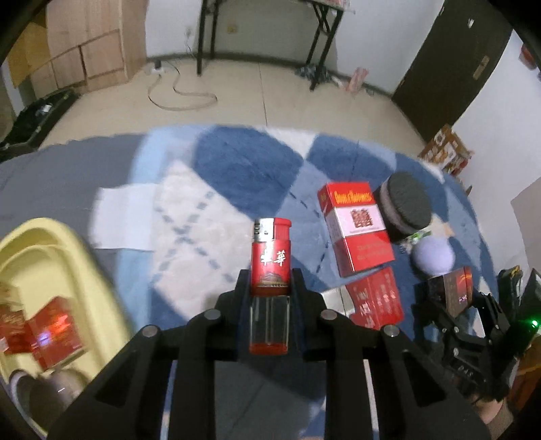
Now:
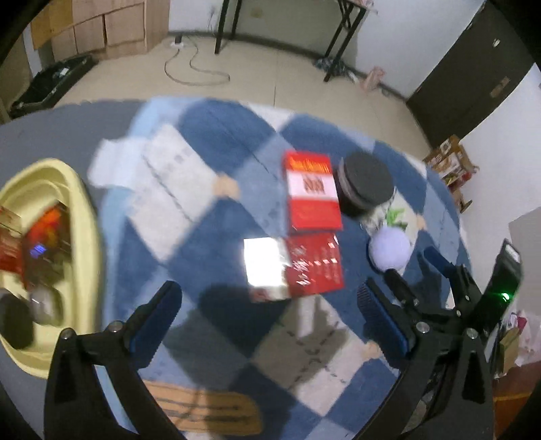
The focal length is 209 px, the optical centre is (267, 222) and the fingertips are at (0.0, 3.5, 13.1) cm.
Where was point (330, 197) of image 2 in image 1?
[379, 229]
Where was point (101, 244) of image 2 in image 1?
[125, 319]
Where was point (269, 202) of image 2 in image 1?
[317, 244]
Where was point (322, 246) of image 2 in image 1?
[381, 284]
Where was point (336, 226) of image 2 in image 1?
[390, 259]
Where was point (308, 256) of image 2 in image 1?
[370, 297]
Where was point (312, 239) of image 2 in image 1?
[372, 280]
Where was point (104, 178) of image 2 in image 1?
[113, 239]
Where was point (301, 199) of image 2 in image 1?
[353, 237]
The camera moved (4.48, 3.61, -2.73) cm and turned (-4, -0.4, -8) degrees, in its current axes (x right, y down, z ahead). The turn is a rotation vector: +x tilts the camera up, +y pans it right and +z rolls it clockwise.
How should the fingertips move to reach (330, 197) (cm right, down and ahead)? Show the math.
Match in image 1: (379, 229)
Lens distortion: too large to triangulate
Depth by eye ≈ 21.5 cm
Right of the camera ≈ 6.8 cm
Down from the camera ≈ -2.6 cm
Offset = (right, down, depth) − fingertips = (6.8, -2.6, 21.5) − (0.0, 3.5, 13.1) = (6.8, -6.1, 8.4) cm
Would closing now pinch that exact spot? no
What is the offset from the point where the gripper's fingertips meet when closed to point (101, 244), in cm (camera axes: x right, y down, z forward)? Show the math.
Match in image 1: (125, 319)
Lens distortion: too large to triangulate
Depth by eye ≈ 16.3 cm
Right of the camera ≈ -16.9 cm
Down from the camera ≈ 2.2 cm
Offset = (right, down, depth) − fingertips = (-16.9, 2.2, 16.3) − (0.0, 3.5, 13.1) = (-16.9, -1.3, 3.2) cm
Would closing now pinch that exact spot? no
